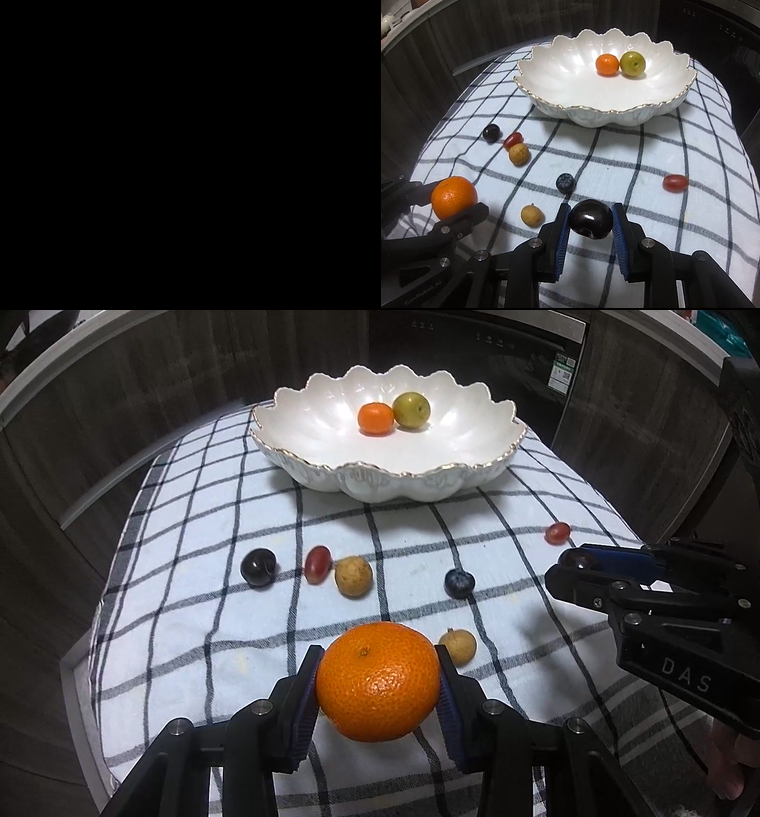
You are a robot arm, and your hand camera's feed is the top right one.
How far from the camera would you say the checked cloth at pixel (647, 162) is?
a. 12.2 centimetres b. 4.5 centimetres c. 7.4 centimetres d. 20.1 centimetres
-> d
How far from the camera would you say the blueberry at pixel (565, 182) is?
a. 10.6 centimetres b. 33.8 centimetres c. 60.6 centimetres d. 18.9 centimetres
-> d
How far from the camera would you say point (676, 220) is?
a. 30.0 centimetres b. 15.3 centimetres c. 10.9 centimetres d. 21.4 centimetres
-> b
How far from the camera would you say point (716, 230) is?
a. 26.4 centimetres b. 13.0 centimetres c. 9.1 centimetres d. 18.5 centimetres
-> b
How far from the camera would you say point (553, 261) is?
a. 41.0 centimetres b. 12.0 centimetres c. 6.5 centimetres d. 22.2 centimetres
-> c
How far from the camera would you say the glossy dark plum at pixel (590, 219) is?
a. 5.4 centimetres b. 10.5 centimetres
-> b
